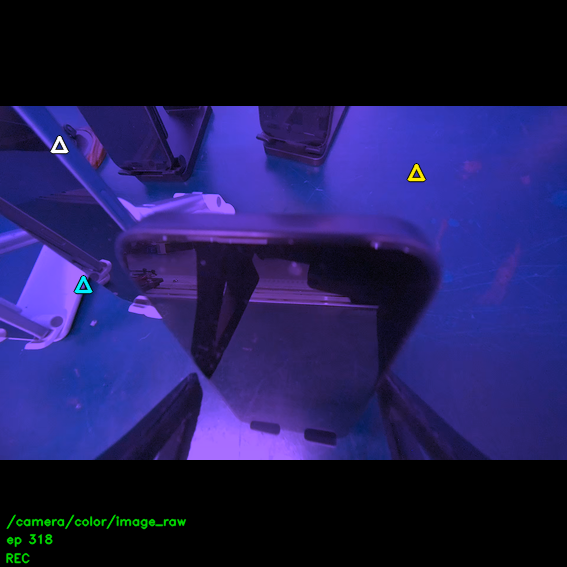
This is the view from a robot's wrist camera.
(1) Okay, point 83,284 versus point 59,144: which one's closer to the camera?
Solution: The nearer one is point 59,144.
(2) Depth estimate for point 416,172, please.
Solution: The camera is 19.0 cm from point 416,172.
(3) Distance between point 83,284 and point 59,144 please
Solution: Close to 18.8 cm.
